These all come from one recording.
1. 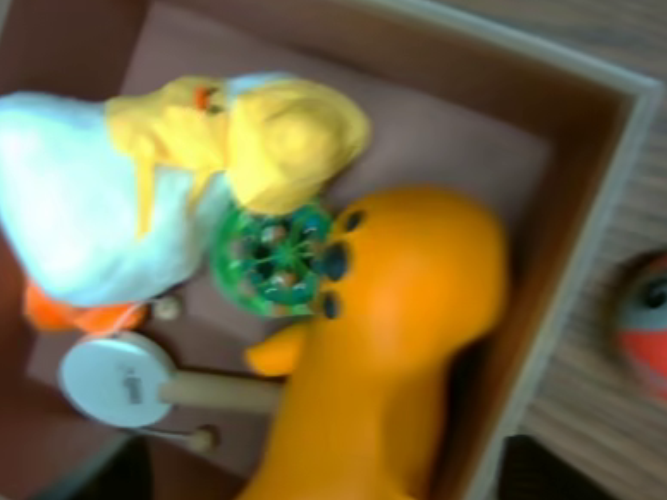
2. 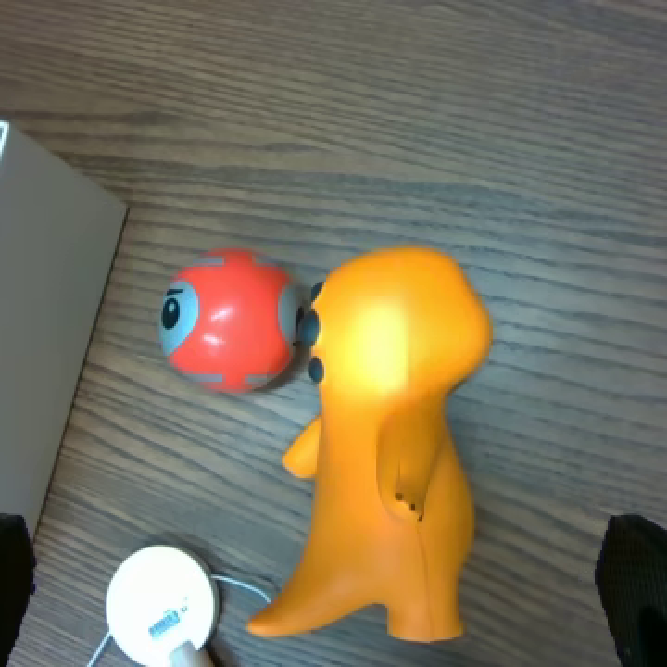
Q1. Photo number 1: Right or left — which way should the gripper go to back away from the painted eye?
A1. left

